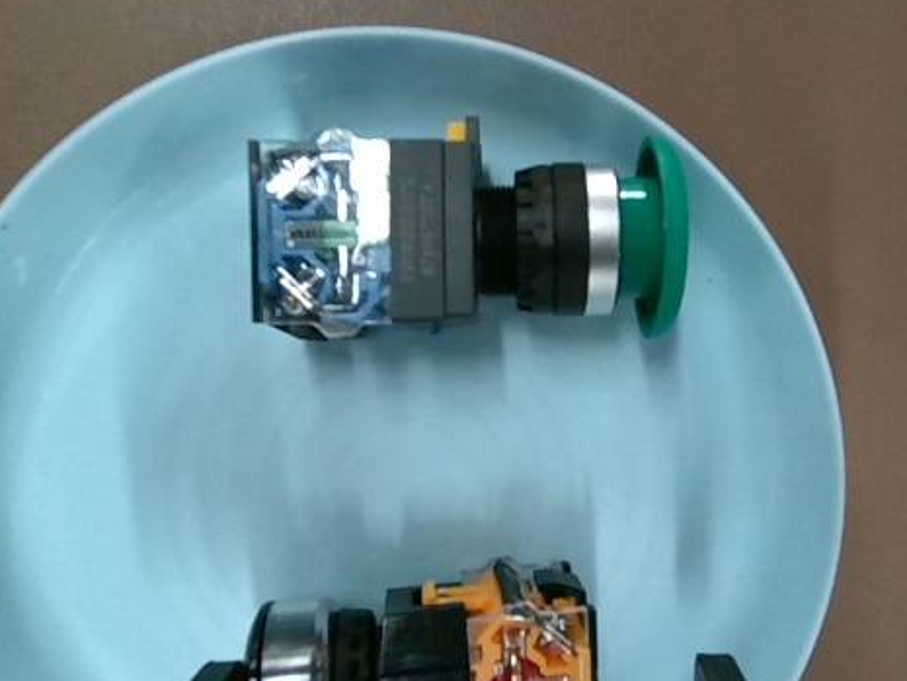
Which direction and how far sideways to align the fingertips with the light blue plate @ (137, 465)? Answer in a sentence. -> The lateral offset of the light blue plate from the gripper fingertips is 7.2cm to the left.
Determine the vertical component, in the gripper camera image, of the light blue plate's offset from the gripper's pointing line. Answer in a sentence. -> In tool coordinates, the vertical delta from the gripper's pointing axis to the light blue plate is 4.5cm up.
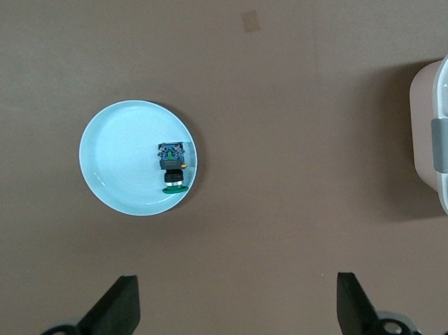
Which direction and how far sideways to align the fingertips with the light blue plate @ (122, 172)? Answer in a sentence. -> The lateral offset of the light blue plate from the gripper fingertips is 21.5cm to the left.
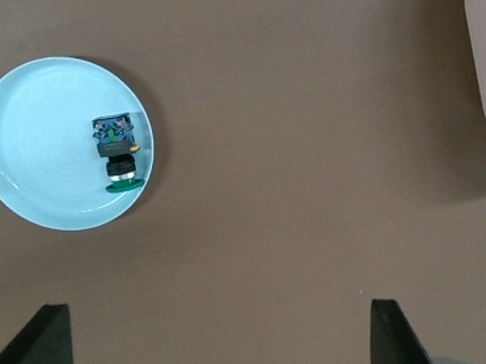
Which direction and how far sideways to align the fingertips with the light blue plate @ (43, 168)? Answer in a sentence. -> The lateral offset of the light blue plate from the gripper fingertips is 21.8cm to the left.
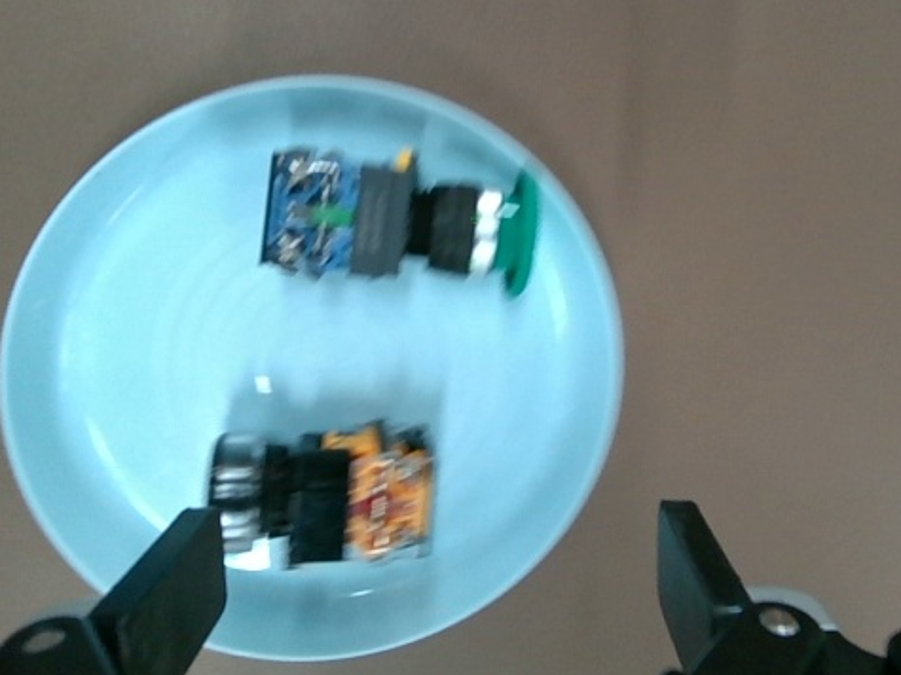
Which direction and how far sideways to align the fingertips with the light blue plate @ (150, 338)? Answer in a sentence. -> The lateral offset of the light blue plate from the gripper fingertips is 9.7cm to the left.
